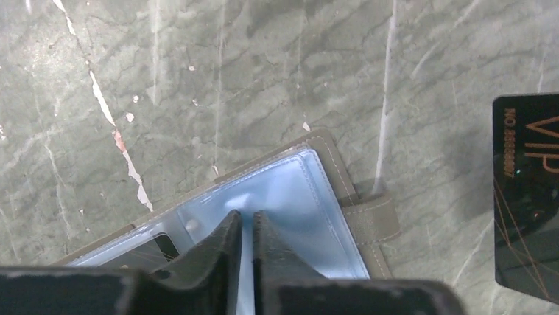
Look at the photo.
<question>What side-to-side motion aligns the claw with the black credit card at (533, 117), in m? No need to be exact. Leave out the unit. Positive means right.</question>
<answer>0.09</answer>
<question>Can you tell how far the black credit card at (533, 117) is from the camera, in m? No need to be exact. Leave out the unit.</question>
<answer>0.09</answer>
